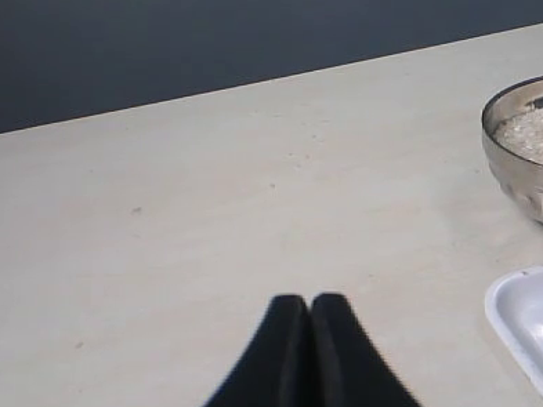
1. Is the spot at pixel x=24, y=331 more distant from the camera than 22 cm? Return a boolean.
True
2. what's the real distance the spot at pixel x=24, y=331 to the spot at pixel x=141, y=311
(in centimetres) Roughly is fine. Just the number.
7
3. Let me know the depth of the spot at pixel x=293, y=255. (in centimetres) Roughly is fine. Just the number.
45
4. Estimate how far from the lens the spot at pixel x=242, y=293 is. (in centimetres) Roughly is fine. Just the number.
43
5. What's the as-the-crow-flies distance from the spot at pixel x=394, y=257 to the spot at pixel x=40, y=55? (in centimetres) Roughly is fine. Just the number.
63
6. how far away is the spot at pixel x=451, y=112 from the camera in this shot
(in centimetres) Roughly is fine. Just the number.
59
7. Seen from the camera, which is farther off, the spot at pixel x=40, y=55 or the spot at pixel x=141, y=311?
spot at pixel x=40, y=55
